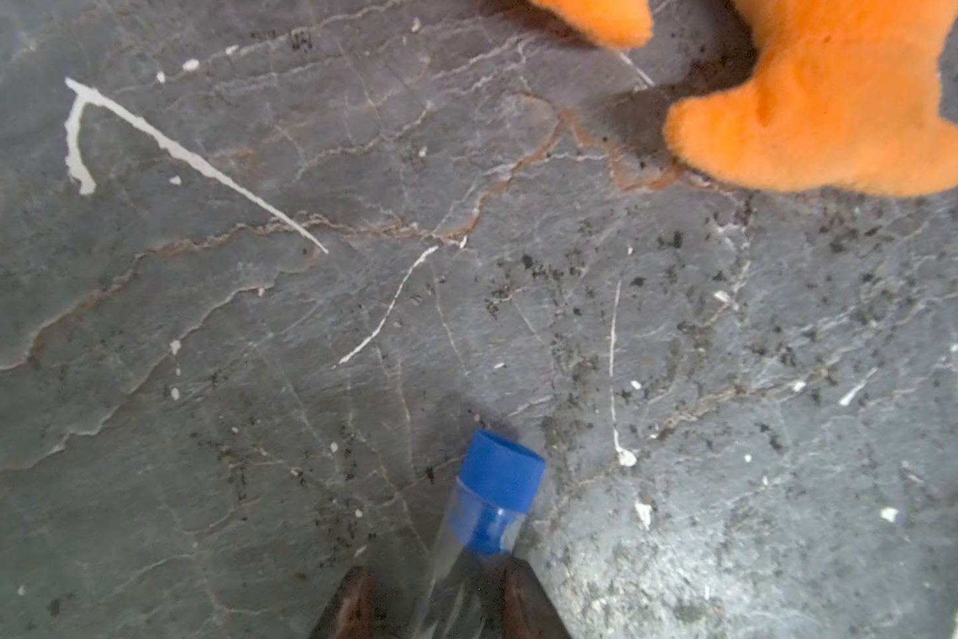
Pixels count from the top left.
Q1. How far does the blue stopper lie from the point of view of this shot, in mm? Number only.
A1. 87

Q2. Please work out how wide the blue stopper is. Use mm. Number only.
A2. 16

